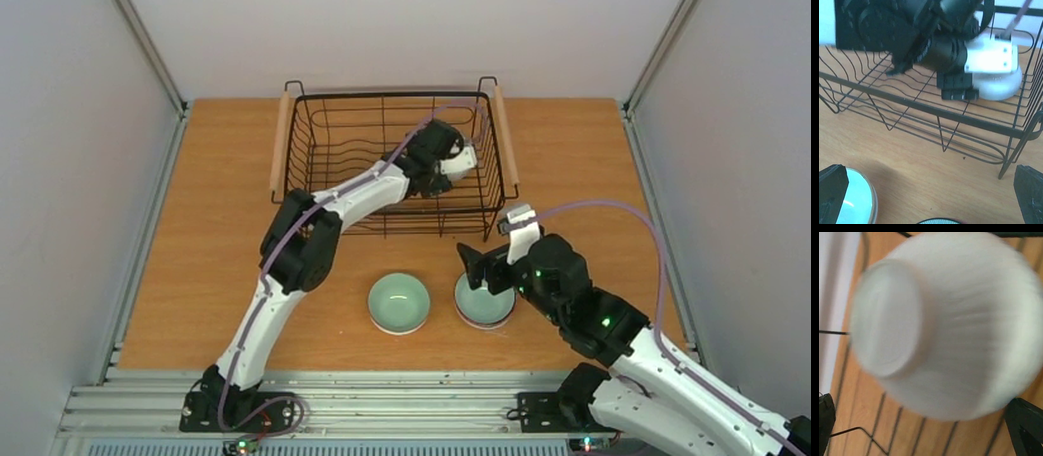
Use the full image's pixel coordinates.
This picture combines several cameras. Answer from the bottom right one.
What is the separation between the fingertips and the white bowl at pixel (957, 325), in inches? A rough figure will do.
Estimated at 2 in.
